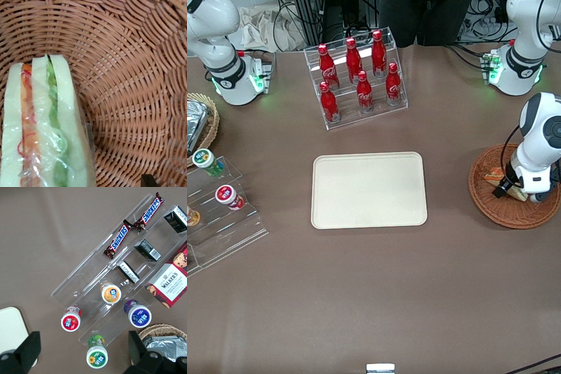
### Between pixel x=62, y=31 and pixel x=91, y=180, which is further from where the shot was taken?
pixel x=62, y=31

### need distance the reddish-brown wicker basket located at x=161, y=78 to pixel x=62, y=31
0.094m

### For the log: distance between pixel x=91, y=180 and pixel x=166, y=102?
0.103m

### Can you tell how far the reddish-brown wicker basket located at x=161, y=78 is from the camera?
0.197m

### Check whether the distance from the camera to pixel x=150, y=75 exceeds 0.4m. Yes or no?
no

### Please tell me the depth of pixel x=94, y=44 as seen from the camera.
0.197m

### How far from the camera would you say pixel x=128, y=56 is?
0.196m

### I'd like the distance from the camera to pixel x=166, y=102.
0.199m

